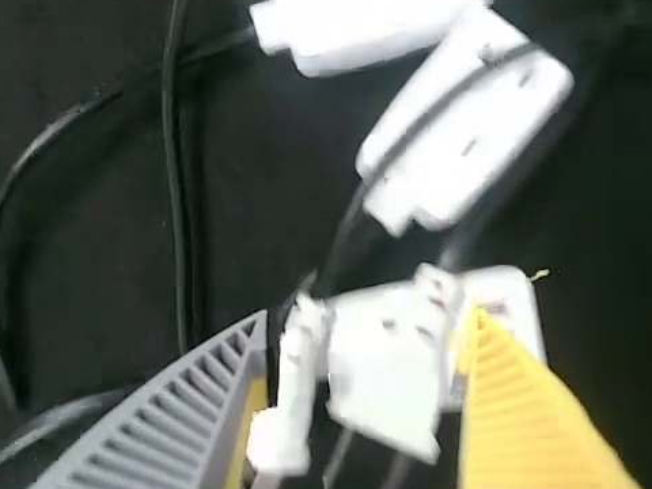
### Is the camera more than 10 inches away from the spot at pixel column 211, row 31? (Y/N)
N

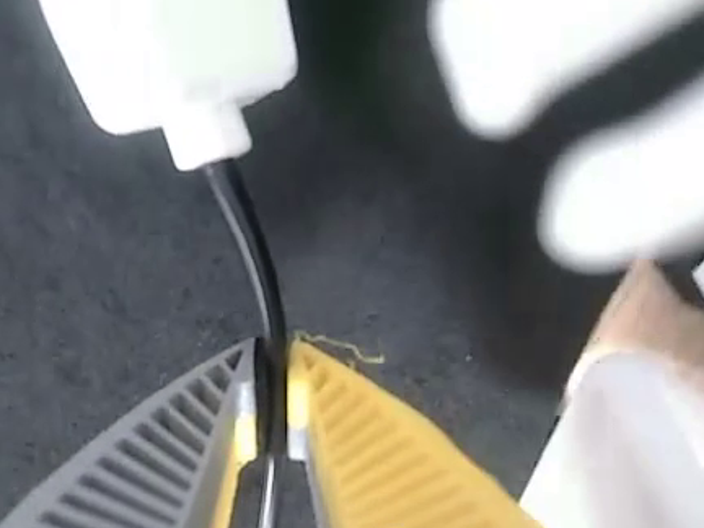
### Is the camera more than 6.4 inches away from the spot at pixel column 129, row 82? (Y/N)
N

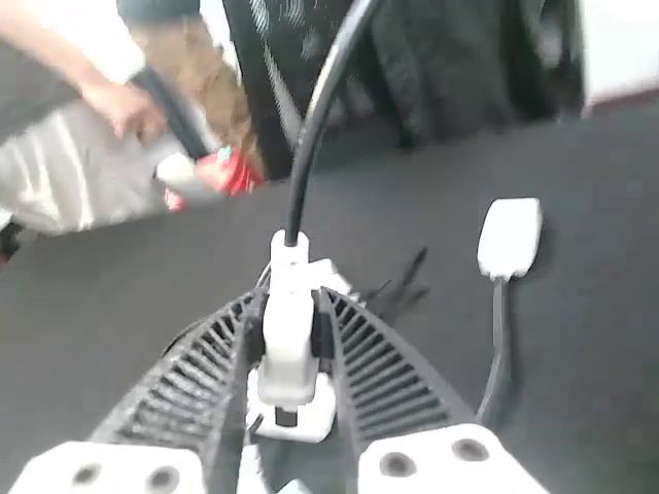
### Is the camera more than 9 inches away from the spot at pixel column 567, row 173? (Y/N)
Y

